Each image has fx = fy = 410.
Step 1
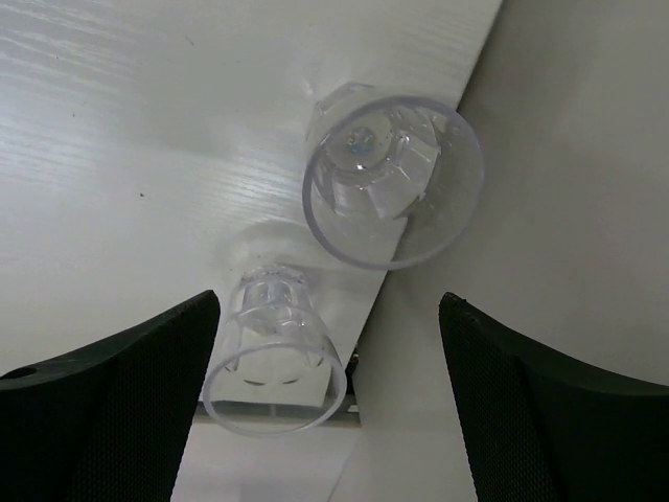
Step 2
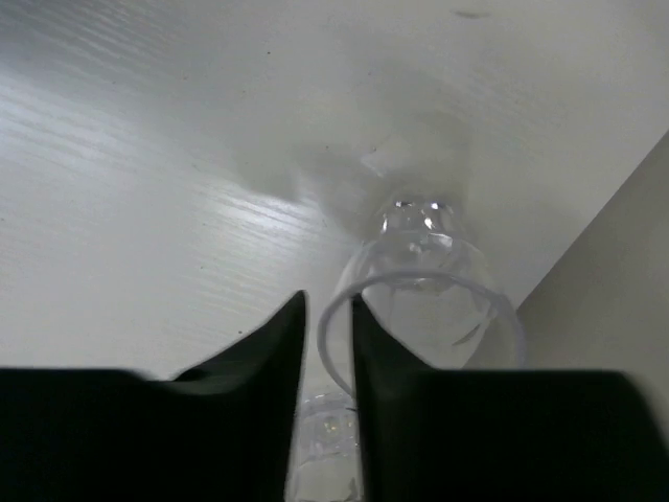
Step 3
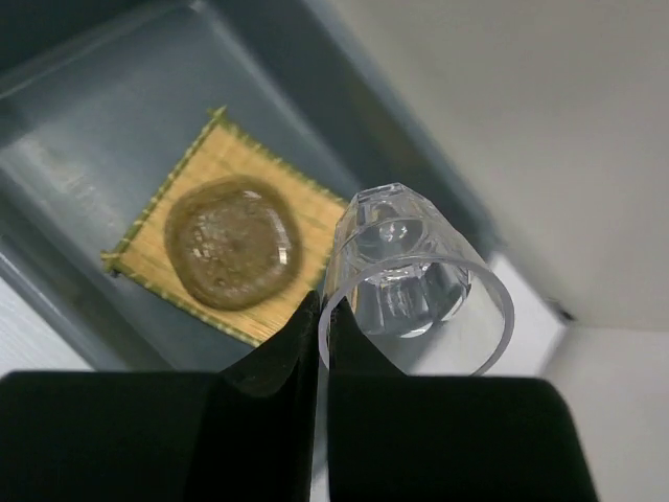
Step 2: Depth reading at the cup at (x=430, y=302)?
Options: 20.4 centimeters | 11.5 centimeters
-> 20.4 centimeters
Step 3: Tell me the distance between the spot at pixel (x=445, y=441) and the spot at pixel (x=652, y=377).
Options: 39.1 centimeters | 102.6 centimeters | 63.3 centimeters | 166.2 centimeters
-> 63.3 centimeters
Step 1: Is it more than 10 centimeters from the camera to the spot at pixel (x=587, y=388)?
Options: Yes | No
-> No
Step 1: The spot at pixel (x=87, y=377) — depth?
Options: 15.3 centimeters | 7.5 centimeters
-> 7.5 centimeters
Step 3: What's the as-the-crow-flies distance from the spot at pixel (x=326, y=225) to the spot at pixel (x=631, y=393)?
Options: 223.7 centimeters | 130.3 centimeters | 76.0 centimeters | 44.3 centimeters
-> 44.3 centimeters
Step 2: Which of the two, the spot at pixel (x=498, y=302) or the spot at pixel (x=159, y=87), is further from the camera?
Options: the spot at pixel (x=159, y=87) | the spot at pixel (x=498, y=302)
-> the spot at pixel (x=498, y=302)
